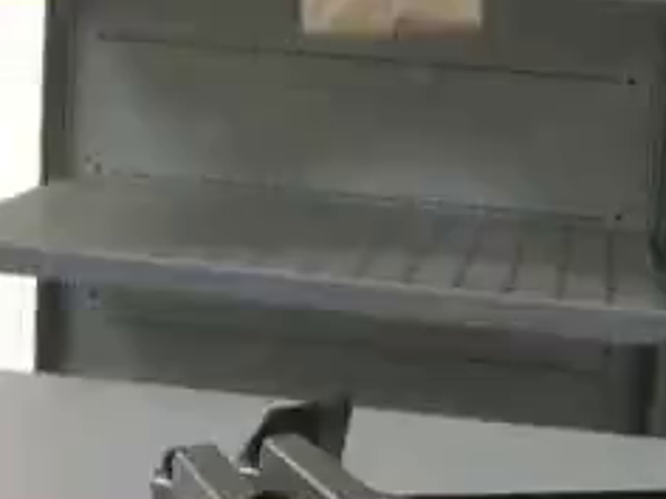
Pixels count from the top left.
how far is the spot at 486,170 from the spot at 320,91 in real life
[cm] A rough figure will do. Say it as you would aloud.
Twenty-seven centimetres.

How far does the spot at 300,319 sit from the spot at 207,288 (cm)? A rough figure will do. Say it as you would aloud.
Thirty-eight centimetres.

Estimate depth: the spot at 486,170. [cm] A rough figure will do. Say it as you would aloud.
One hundred thirty-five centimetres.

